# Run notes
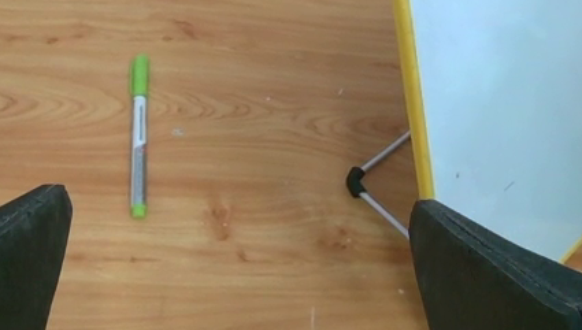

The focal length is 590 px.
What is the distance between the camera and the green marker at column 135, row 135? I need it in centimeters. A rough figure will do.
~44 cm.
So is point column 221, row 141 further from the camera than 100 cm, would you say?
No.
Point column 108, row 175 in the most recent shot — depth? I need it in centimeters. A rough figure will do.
~43 cm.
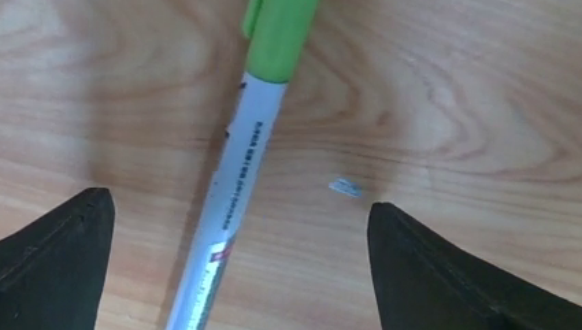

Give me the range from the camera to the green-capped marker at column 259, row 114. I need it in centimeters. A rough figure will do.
~13 cm.
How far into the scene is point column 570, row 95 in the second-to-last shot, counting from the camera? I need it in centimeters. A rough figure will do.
~38 cm.
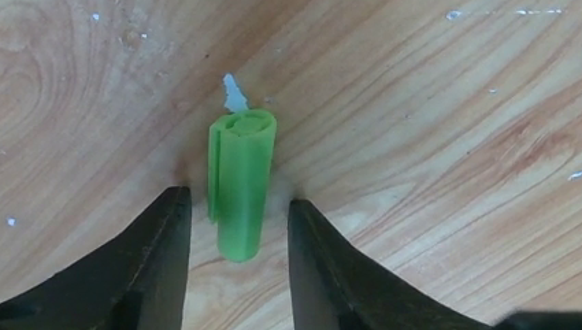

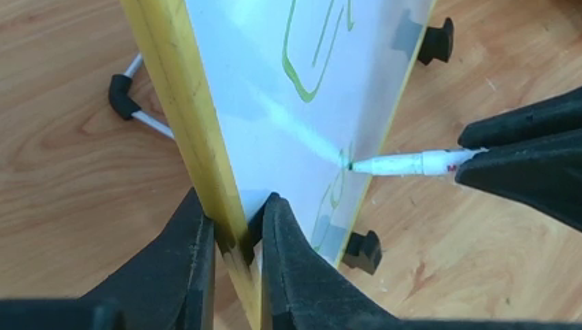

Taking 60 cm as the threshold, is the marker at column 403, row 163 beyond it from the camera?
No.
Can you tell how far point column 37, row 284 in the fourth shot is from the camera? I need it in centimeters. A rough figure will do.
~27 cm.
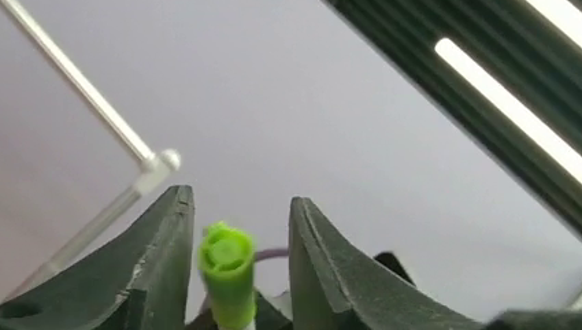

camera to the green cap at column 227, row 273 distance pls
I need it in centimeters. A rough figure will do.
~12 cm.
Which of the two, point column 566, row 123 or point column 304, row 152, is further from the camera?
Point column 566, row 123.
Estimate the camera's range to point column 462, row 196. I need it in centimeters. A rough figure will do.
~91 cm.
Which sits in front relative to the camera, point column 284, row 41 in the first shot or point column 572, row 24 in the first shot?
Point column 572, row 24 in the first shot.
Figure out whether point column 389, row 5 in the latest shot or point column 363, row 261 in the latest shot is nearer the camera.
Point column 363, row 261 in the latest shot.
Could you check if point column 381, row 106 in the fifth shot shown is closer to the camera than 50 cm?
No.
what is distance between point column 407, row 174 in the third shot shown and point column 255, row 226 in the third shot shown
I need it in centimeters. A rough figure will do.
~4 cm.
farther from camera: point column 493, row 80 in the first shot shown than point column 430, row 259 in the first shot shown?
Yes.
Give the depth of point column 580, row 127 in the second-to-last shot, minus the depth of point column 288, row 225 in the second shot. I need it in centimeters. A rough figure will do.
6 cm.
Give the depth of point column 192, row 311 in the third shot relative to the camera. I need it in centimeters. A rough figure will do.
~18 cm.
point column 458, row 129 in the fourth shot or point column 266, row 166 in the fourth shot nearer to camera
Point column 266, row 166 in the fourth shot.
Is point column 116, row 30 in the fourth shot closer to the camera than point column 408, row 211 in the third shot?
No.
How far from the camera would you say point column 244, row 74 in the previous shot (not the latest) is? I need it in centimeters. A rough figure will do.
~11 cm.
